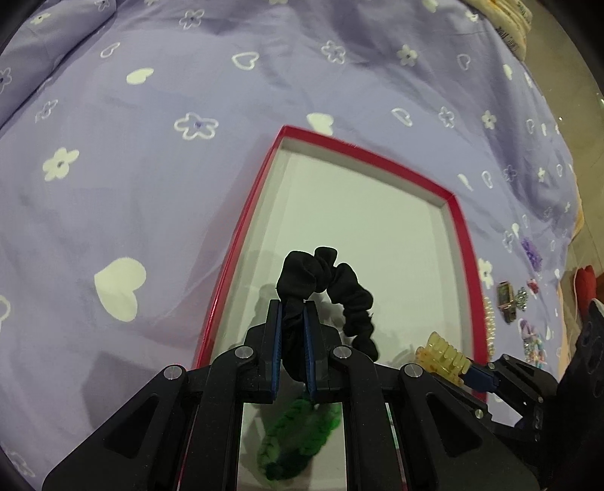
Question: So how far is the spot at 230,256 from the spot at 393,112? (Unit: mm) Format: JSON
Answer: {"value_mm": 317}

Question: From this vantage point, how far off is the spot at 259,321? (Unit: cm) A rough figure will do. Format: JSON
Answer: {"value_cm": 14}

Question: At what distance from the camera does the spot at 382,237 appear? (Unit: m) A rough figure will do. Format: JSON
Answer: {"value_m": 0.20}

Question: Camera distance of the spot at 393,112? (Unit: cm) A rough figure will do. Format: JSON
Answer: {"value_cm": 28}

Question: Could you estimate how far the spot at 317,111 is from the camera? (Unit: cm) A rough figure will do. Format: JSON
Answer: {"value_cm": 25}

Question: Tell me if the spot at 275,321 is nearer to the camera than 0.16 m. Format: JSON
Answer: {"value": true}

